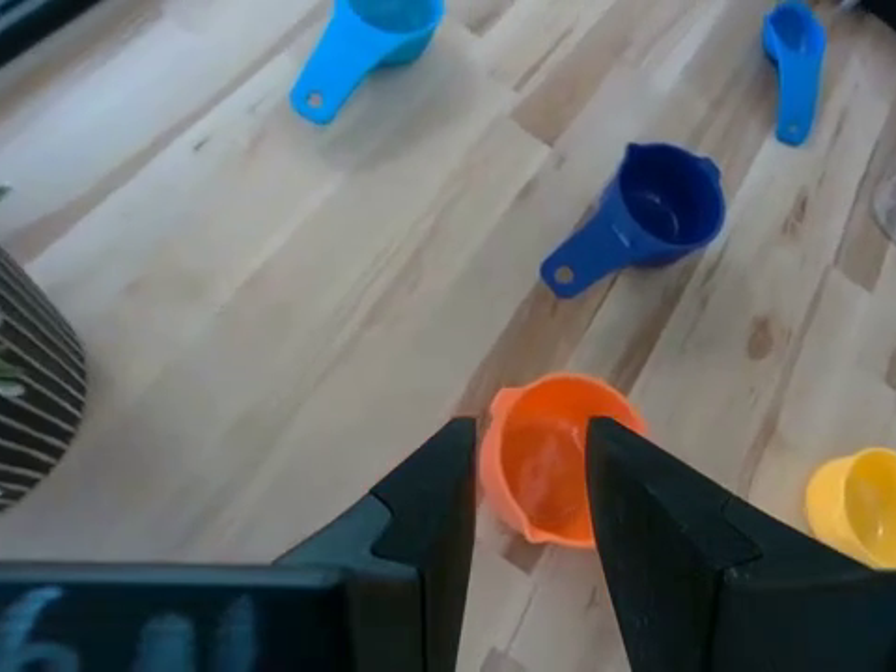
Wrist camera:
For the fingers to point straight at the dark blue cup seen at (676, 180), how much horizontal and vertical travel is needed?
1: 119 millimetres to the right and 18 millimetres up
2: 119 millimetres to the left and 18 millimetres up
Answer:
1: 119 millimetres to the right and 18 millimetres up
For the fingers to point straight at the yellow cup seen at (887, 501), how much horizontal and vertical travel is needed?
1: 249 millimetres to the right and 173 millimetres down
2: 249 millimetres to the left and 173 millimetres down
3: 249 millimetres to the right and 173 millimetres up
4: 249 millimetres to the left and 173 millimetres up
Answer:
1: 249 millimetres to the right and 173 millimetres down
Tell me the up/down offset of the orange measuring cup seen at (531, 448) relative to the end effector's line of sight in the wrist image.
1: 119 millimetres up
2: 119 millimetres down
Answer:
2: 119 millimetres down
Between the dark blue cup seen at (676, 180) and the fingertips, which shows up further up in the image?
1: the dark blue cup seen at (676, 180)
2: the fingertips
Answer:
1: the dark blue cup seen at (676, 180)
